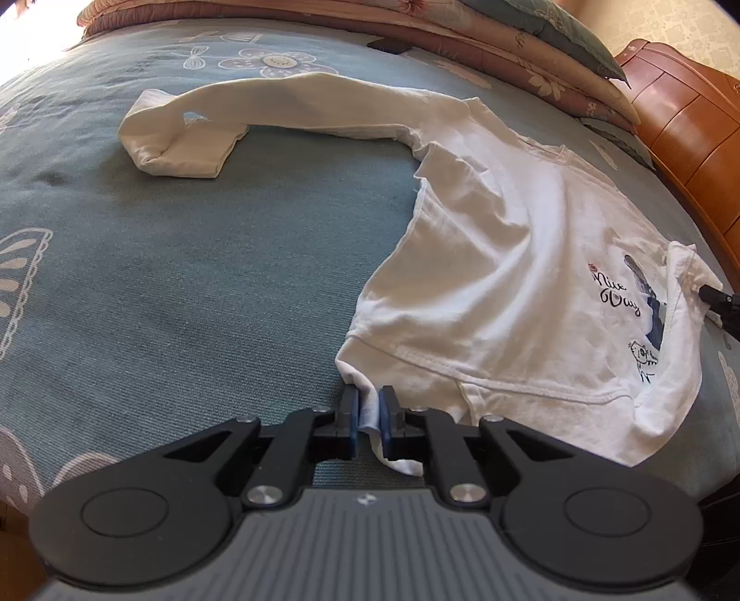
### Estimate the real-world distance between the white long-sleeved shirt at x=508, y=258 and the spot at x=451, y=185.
About 74 millimetres

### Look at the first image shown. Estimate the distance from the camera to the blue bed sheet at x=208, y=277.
About 178 millimetres

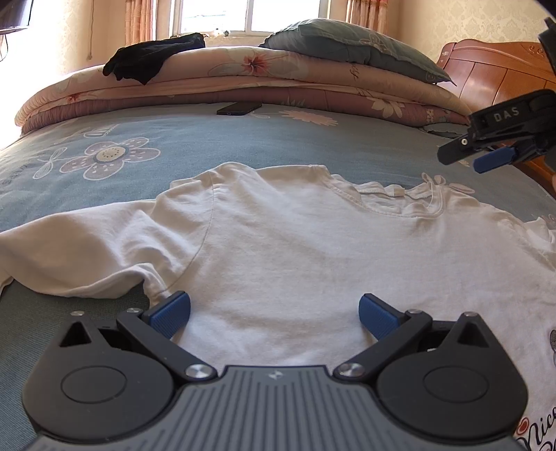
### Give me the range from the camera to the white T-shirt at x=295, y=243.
About 200 millimetres

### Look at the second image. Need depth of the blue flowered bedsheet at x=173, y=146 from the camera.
About 367 millimetres

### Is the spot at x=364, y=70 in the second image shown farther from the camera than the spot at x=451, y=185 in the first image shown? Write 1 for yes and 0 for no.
1

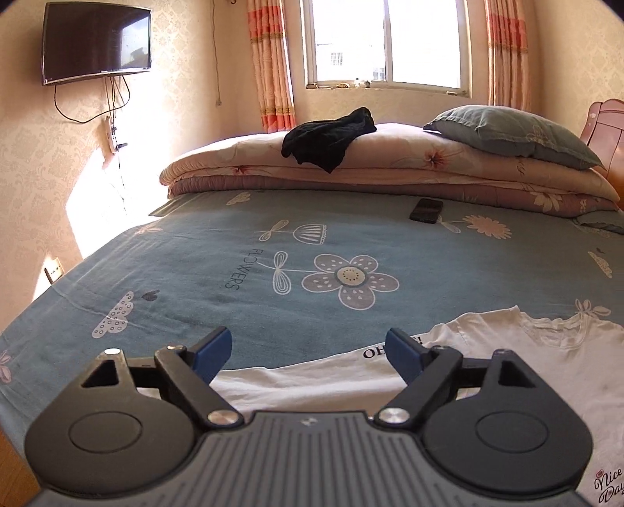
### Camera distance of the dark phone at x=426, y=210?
About 797 millimetres

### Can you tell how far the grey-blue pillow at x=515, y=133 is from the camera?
About 689 millimetres

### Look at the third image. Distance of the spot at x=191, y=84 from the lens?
About 1716 millimetres

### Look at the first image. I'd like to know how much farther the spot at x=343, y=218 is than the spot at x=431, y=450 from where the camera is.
About 152 millimetres

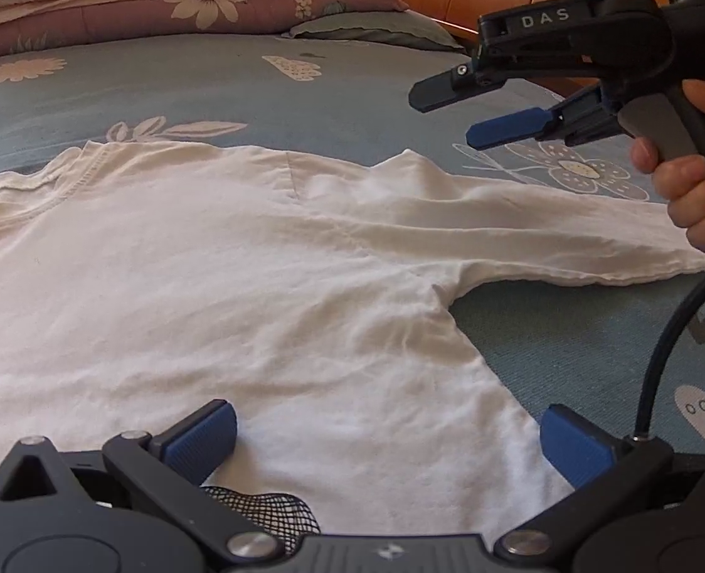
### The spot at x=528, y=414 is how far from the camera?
About 169 millimetres

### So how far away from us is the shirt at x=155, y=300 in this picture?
About 189 millimetres

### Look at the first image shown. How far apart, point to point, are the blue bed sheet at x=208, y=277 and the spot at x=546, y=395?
About 206 millimetres

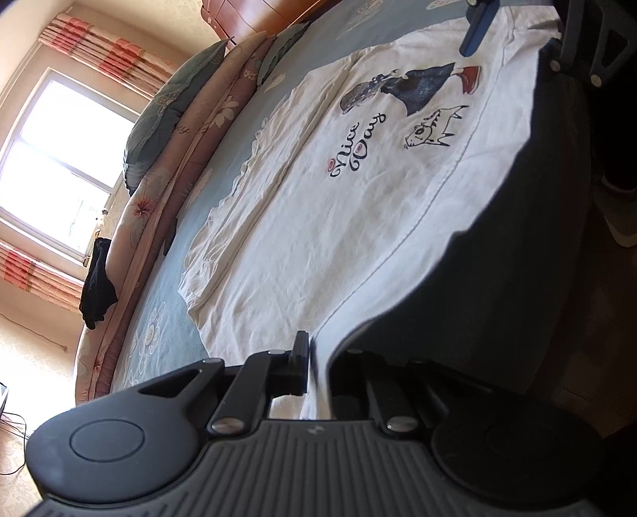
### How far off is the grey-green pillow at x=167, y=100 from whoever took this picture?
About 875 millimetres

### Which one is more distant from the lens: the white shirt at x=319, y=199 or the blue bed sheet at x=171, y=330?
The blue bed sheet

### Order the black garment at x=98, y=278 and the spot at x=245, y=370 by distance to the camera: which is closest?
The spot at x=245, y=370

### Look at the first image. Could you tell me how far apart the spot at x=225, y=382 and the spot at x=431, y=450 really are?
About 110 millimetres

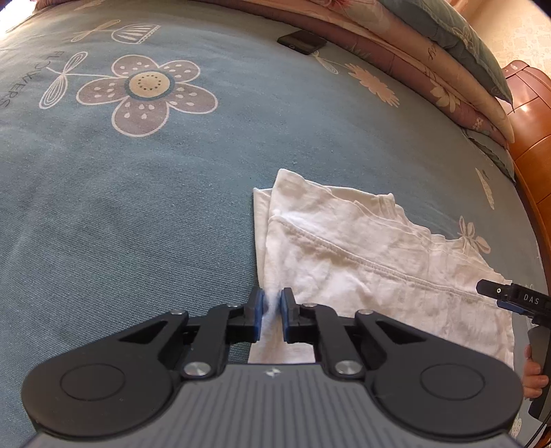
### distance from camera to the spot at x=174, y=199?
About 194 millimetres

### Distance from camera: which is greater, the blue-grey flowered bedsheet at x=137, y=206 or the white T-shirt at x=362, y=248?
The white T-shirt

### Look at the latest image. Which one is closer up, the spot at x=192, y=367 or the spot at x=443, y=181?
The spot at x=192, y=367

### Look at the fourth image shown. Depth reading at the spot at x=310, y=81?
About 509 millimetres

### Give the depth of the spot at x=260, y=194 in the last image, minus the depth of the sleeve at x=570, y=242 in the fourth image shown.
-50 millimetres

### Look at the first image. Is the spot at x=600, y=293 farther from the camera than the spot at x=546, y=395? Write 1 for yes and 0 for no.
1

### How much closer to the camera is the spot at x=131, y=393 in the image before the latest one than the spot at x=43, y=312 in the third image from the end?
109 millimetres

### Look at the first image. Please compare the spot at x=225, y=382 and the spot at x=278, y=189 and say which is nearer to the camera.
The spot at x=225, y=382

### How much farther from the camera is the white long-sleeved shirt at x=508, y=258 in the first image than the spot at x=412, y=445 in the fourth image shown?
80 millimetres

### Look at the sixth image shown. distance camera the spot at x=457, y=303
About 253 millimetres

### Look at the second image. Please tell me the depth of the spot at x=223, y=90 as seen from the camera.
About 714 millimetres

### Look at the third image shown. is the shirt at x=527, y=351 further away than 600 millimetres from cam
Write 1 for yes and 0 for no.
0

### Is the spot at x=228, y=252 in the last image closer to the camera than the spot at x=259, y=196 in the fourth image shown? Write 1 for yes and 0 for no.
1

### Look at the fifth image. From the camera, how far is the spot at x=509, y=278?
About 123 millimetres

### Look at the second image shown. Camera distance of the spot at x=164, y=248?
About 166 millimetres

